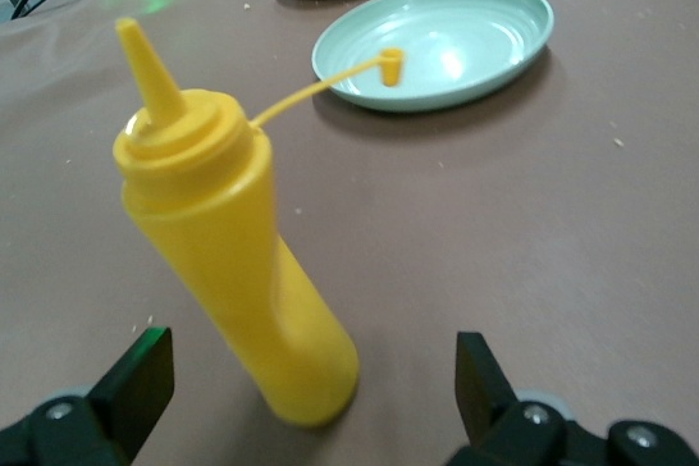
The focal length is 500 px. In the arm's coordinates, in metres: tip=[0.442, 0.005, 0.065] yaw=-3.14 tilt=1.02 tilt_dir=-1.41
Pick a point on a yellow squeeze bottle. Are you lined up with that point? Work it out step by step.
Yellow squeeze bottle: pixel (192, 160)
Spot straight below the gripper: (369, 431)
Offset right in the picture ~ -0.012 m
Offset up in the picture ~ 0.010 m
Picture right, in the arm's axes = (cos(yaw), sin(yaw)) = (cos(-3.14), sin(-3.14)) = (-1.000, -0.002)
Picture up, in the arm's axes = (-sin(yaw), cos(yaw)) = (0.002, -1.000)
Move = offset right * picture right + offset up * picture up = -0.012 * (-1.000, -0.002) + 0.010 * (0.002, -1.000) = (0.012, -0.010) m
New position = tip + move = (0.442, 0.005) + (0.012, -0.010) = (0.454, -0.005) m
Length of the move = sqrt(0.012**2 + (-0.010)**2) = 0.016 m
Lined up (within 0.02 m)? 0.016 < 0.02, so yes
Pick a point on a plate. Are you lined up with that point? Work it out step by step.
Plate: pixel (469, 35)
Spot straight below the gripper: (369, 431)
Offset right in the picture ~ 0.104 m
Offset up in the picture ~ 0.313 m
Picture right, in the arm's axes = (cos(yaw), sin(yaw)) = (cos(-3.14), sin(-3.14)) = (-1.000, -0.002)
Picture up, in the arm's axes = (-sin(yaw), cos(yaw)) = (0.002, -1.000)
Move = offset right * picture right + offset up * picture up = 0.104 * (-1.000, -0.002) + 0.313 * (0.002, -1.000) = (-0.103, -0.313) m
New position = tip + move = (0.442, 0.005) + (-0.103, -0.313) = (0.339, -0.308) m
Length of the move = sqrt((-0.103)**2 + (-0.313)**2) = 0.330 m
Lined up (within 0.02 m)? 0.330 >= 0.02, so no
